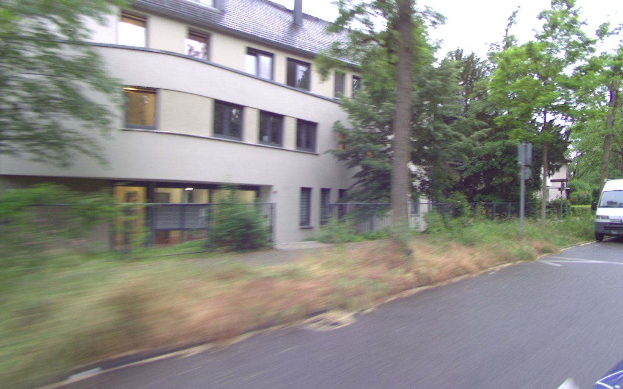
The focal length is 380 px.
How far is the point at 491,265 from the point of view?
8.46 meters

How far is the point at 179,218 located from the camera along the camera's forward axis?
46.6ft

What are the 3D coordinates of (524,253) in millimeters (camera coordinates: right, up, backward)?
(5672, -1505, -10081)

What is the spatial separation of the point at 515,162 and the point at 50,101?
877 inches

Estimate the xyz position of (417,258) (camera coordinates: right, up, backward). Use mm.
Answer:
(2212, -1275, -7848)

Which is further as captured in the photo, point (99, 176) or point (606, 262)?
point (99, 176)

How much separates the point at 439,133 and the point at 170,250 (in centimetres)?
1317

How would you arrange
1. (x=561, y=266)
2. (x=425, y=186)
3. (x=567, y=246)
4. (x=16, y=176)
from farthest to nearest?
(x=425, y=186) → (x=567, y=246) → (x=16, y=176) → (x=561, y=266)

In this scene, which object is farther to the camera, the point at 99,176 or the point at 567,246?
the point at 567,246

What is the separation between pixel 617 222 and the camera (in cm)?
1449

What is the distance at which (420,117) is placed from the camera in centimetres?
1776

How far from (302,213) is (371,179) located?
3552 millimetres

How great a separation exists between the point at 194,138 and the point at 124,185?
3.07 metres

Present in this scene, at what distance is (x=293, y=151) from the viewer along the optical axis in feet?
52.1

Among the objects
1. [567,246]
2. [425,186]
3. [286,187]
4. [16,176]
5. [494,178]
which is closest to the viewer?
[16,176]

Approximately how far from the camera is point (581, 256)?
10583mm

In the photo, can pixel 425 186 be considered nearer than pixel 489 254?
No

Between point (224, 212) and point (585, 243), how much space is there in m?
12.9

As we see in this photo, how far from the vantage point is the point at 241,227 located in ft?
30.8

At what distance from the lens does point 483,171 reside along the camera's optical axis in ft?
91.0

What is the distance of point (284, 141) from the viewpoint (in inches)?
616

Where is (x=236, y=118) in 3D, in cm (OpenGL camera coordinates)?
(-291, 284, -1452)

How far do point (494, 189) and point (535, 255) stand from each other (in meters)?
16.1
